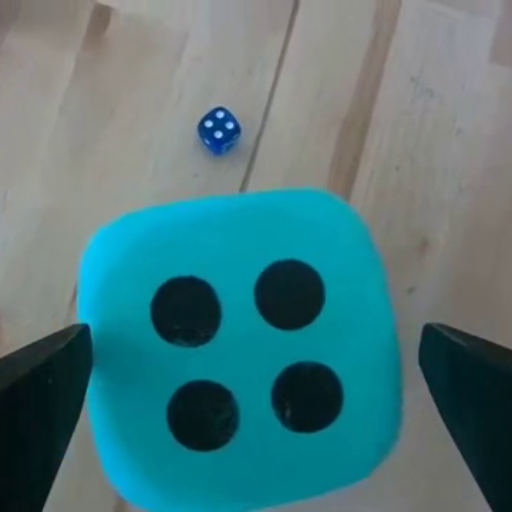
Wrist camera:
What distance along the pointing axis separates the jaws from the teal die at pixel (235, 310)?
0.7 centimetres

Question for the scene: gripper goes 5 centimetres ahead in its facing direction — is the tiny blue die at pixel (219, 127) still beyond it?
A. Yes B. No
A. Yes

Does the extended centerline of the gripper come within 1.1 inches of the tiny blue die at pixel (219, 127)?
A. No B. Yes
A. No

